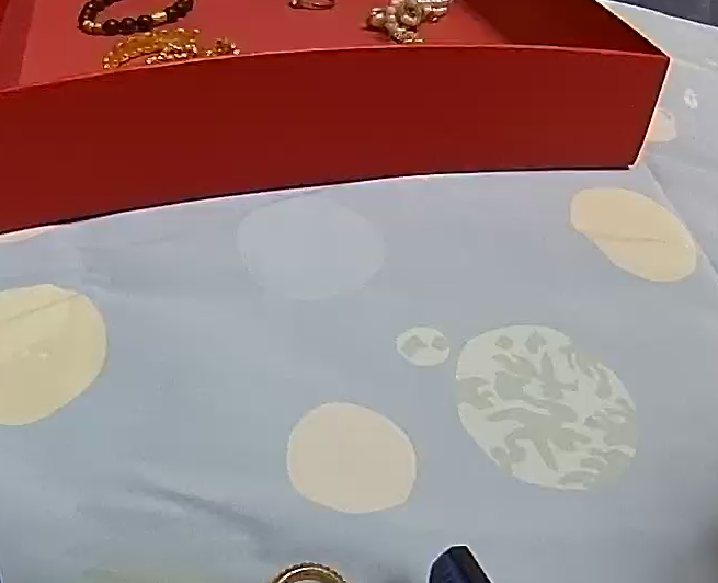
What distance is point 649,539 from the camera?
146 millimetres

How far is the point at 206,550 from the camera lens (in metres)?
0.132

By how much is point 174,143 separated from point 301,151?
40mm

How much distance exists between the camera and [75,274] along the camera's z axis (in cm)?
18.4

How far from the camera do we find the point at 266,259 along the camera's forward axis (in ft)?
0.641

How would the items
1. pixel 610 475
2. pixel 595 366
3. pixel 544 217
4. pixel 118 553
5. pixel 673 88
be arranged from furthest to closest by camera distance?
pixel 673 88, pixel 544 217, pixel 595 366, pixel 610 475, pixel 118 553

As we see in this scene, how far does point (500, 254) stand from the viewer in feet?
0.685

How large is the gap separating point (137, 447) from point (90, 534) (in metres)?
0.024

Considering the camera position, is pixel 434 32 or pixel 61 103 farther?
pixel 434 32

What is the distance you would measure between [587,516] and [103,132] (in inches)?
6.44

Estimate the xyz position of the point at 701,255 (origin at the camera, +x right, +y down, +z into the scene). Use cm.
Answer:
(12.5, -1.7, 22.6)

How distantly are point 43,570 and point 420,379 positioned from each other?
10.1cm

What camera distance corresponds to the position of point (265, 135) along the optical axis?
0.660 ft

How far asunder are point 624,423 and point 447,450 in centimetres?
5.2

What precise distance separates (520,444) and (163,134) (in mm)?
130

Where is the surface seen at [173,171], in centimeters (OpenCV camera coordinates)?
(-5.5, -3.7, 19.9)

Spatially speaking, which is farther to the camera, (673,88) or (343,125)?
(673,88)

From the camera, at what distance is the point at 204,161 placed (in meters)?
0.201

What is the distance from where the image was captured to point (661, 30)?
38.2 cm

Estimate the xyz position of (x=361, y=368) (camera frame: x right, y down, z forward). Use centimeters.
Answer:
(0.1, 1.9, 17.1)

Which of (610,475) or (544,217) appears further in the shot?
(544,217)

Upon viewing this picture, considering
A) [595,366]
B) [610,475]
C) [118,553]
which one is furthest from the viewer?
[595,366]

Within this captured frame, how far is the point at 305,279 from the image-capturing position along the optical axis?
0.191 meters
